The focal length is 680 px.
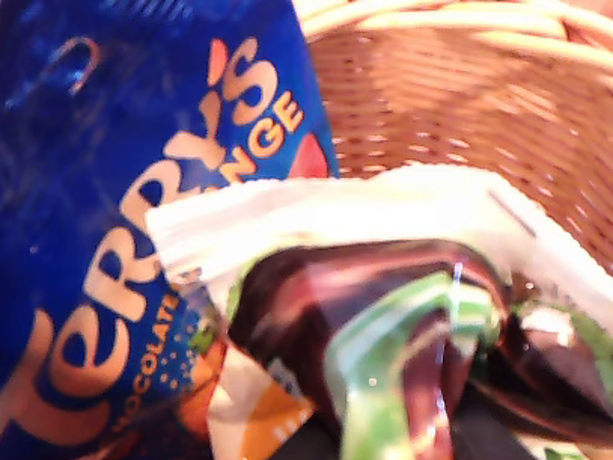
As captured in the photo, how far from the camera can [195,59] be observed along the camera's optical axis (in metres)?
0.111

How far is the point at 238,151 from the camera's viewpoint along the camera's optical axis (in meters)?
0.130

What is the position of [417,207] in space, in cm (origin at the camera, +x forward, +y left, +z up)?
(11.4, -1.9, 0.4)

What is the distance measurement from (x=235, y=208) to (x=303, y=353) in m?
0.028

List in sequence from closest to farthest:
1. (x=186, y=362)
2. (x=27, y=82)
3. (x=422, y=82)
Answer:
(x=27, y=82) < (x=186, y=362) < (x=422, y=82)

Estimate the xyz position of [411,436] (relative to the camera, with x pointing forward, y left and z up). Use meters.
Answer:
(0.085, -0.013, -0.026)

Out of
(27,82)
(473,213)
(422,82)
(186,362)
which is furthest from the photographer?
(422,82)

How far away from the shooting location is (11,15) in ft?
0.281

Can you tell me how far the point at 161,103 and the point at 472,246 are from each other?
5.4 cm

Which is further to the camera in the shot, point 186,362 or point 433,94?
point 433,94

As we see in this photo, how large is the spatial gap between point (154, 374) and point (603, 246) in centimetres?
13.0

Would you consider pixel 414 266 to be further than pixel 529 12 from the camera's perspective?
No

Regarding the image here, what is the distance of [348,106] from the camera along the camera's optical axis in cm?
18.2

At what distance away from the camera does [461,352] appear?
0.098m

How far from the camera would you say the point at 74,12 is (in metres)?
0.093

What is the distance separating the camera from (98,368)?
11.8cm

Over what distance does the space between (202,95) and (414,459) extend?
66 millimetres

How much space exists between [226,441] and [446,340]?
0.056m

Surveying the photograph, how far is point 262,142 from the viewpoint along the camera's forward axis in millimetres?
135

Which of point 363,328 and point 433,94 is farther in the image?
point 433,94

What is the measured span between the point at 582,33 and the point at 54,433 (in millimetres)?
134

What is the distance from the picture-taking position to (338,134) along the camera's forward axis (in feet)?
0.629

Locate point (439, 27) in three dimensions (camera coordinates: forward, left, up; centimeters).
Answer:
(15.7, -3.1, 4.7)
